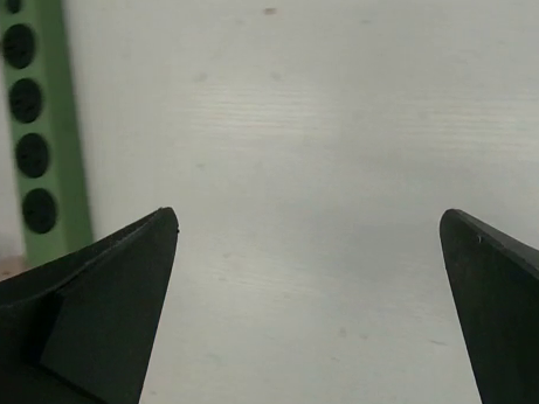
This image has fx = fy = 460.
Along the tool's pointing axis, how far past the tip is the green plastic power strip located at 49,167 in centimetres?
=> 14.6
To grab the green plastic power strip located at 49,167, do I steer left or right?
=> left
